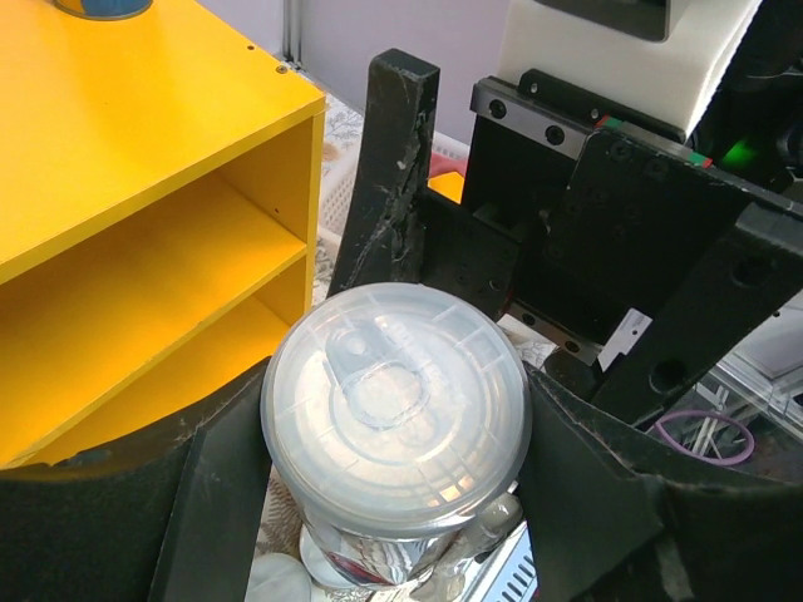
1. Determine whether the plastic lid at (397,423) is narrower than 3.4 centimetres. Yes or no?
No.
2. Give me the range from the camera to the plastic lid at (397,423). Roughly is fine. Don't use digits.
Eleven centimetres.
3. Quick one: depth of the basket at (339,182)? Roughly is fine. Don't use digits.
Sixty-four centimetres.
